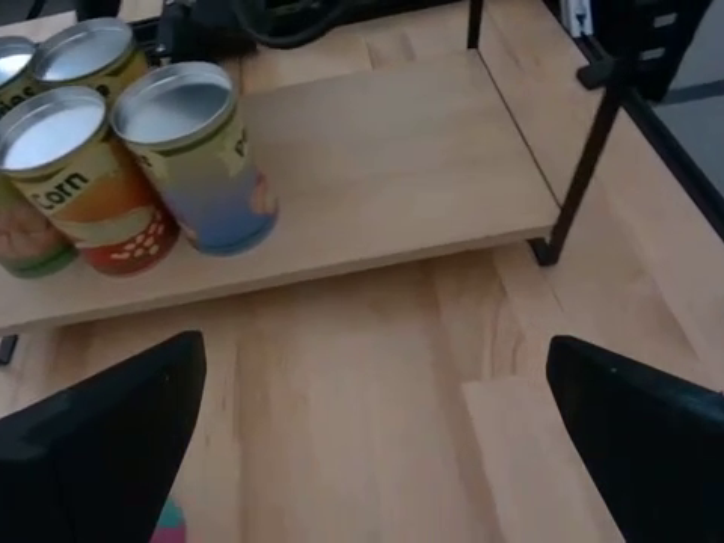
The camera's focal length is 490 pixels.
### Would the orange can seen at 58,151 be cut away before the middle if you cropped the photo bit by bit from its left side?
yes

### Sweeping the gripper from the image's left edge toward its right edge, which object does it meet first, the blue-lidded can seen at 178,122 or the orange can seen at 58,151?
the orange can

